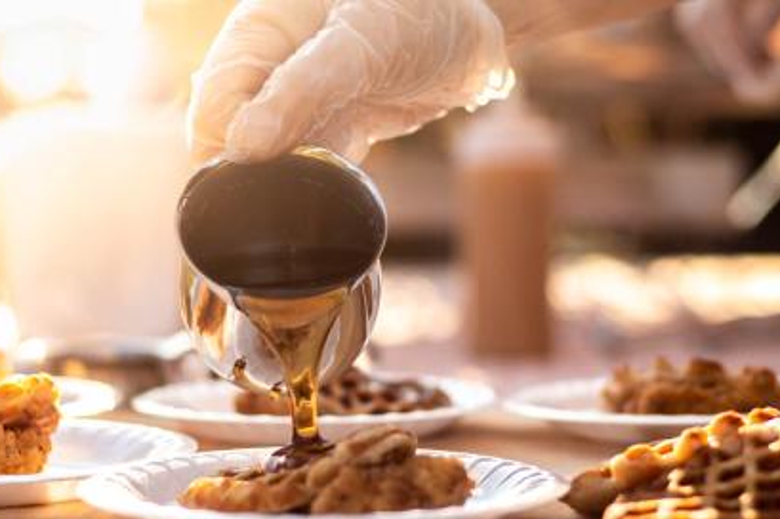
Find the depth of the metal serving jug seen at (279,256). Roughly is fine.

The z-distance from the camera to the metal serving jug seen at (279,256) is 1123 millimeters.

Estimate the distance from the camera to the food on plate seen at (340,479). Roughly is fine.

The estimated depth of the food on plate seen at (340,479) from the camera is 1023 millimeters.

How far back from the lens is the surface at (277,145)? Roughly is fine.

From where the picture was taken, the surface at (277,145) is about 1133 millimeters away.

What distance separates the surface at (42,506) from the camera? Roughly is fine.

From where the picture was taken, the surface at (42,506) is about 1155 millimeters away.

Find the distance between the surface at (315,62) and the camera. Roughly is fine.

In this image, the depth of the surface at (315,62) is roughly 1211 millimeters.

Guess how far the surface at (672,487) is from the lens. Roughly is fine.

As far as I can tell, the surface at (672,487) is 1053 millimeters from the camera.

Estimate the distance that separates the metal serving jug seen at (279,256) and the surface at (672,487). Roughly is fine.

A string stretched from the metal serving jug seen at (279,256) to the surface at (672,487) would measure 218 millimeters.

